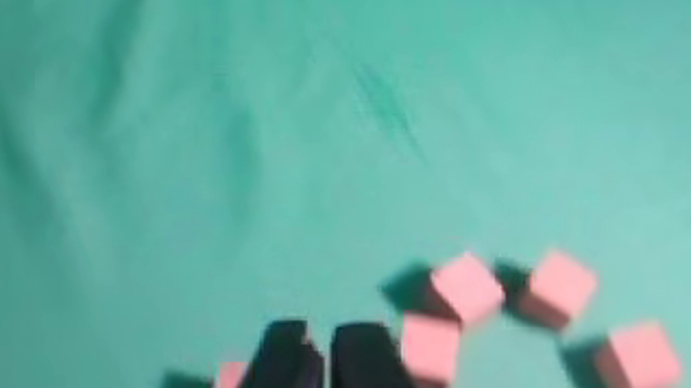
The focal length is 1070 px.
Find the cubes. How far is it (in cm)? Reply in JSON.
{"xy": [559, 288], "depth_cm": 58.8}
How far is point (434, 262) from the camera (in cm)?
62.2
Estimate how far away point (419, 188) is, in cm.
65.7
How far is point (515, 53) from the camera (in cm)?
74.0
